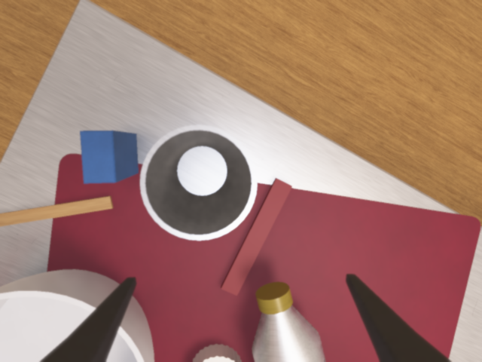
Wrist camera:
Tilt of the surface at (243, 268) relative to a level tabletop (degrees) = 0
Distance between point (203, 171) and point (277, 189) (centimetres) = 6.9
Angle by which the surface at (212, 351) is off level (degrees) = 90
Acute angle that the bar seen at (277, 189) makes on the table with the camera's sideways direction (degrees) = 64
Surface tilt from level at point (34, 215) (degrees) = 0
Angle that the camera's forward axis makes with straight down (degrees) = 9
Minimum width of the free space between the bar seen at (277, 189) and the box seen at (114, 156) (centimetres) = 11.2
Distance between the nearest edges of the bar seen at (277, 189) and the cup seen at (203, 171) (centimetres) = 3.8
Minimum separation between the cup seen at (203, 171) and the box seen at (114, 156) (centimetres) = 2.3
